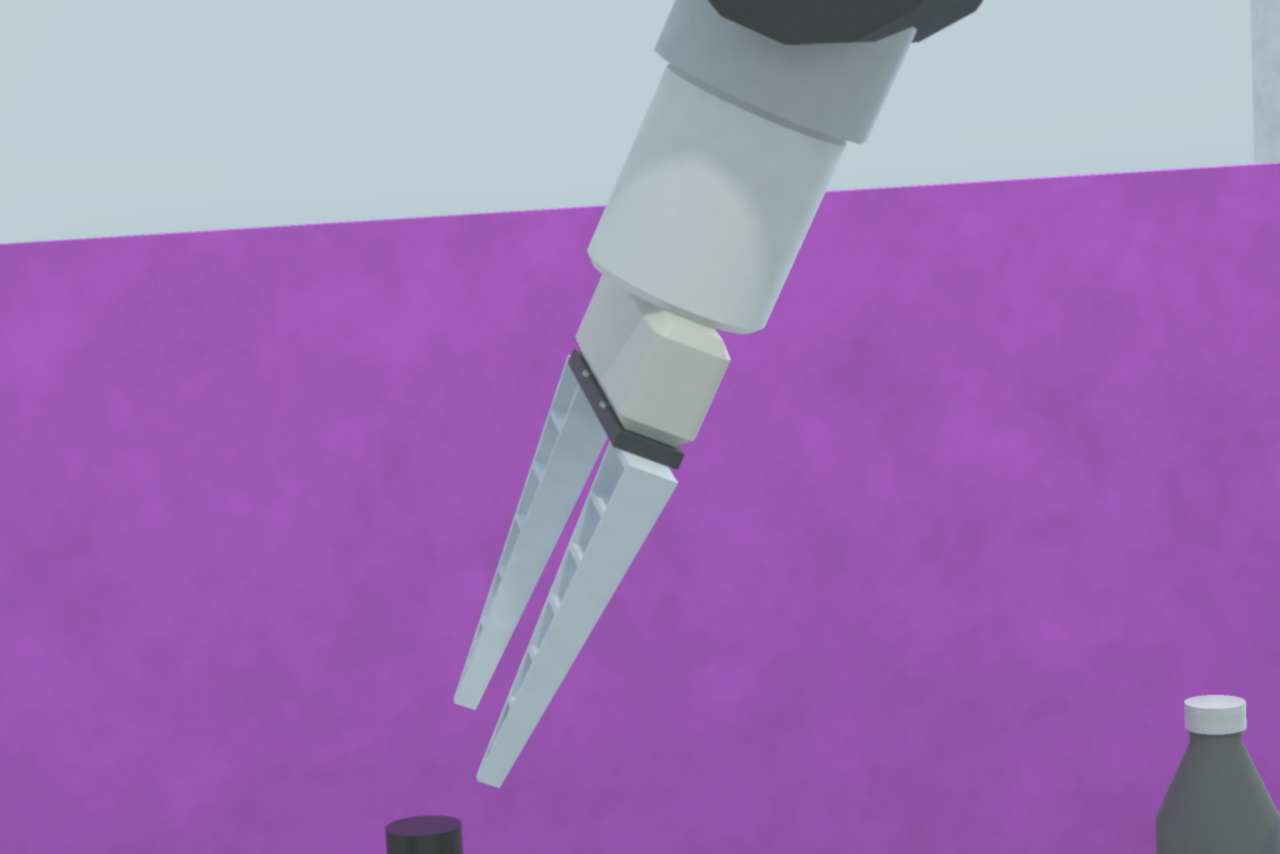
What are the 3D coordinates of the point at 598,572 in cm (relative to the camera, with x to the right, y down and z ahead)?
(-1.3, 4.6, 86.4)

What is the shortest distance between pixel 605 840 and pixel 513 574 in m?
0.665

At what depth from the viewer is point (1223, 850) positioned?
4.385 ft

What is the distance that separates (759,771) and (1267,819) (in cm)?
35.5

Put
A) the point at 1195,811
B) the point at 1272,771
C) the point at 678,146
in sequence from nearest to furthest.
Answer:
the point at 678,146 < the point at 1195,811 < the point at 1272,771

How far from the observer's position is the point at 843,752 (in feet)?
5.324

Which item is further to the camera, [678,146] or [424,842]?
[424,842]

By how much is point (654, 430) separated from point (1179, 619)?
89.0cm

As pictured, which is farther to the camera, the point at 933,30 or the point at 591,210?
the point at 591,210

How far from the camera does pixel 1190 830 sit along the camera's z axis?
134.2 centimetres

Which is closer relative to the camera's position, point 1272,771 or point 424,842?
point 424,842

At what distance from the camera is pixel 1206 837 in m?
1.338

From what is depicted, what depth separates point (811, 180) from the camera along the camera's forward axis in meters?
0.864

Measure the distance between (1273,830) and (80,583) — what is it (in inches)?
25.14

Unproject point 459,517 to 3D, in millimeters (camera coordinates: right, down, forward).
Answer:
(-101, 51, 1539)

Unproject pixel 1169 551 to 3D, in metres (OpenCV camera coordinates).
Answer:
(0.324, 0.076, 1.673)

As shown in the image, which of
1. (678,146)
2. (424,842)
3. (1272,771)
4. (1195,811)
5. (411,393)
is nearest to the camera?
(678,146)

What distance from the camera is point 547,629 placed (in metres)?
0.889

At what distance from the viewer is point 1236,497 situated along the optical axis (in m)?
1.683

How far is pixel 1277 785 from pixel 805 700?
1.062ft

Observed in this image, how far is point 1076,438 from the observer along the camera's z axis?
5.403ft

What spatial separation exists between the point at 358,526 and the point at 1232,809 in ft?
1.641

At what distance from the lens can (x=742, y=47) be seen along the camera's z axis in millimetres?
841
